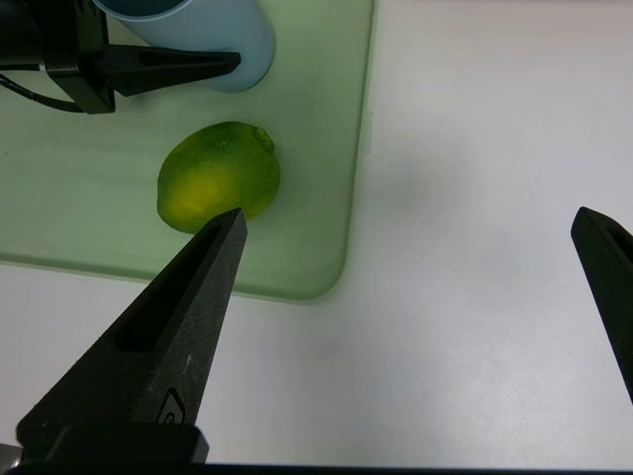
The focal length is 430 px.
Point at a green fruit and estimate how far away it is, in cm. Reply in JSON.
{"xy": [219, 172], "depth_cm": 25.7}
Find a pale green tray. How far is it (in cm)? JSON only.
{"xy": [52, 170], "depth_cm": 33.7}
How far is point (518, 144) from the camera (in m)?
0.297
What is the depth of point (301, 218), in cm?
31.2
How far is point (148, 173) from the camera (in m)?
0.327
